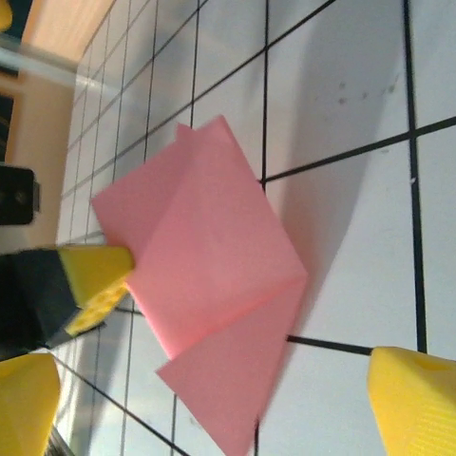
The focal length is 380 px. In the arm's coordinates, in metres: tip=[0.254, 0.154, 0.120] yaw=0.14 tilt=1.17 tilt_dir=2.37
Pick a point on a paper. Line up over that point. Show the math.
Paper: at (216, 282)
Going straight down, the gripper lands at: (434, 365)
Error right in the picture ≈ -0.085 m
Error up in the picture ≈ 0.045 m
Picture right, in the arm's axes = (cos(yaw), sin(yaw)) = (cos(0.14), sin(0.14)) = (0.990, 0.140)
Picture up, in the arm's axes = (-sin(yaw), cos(yaw)) = (-0.140, 0.990)
Move = error right × picture right + error up × picture up = -0.085 × (0.990, 0.140) + 0.045 × (-0.140, 0.990) = (-0.090, 0.033) m
New position = tip + move = (0.254, 0.154) + (-0.090, 0.033) = (0.164, 0.187) m
Distance to move = √((-0.090)² + 0.033²) = 0.096 m
Lined up to begin with (within 0.02 m)? 0.096 ≥ 0.02, so no
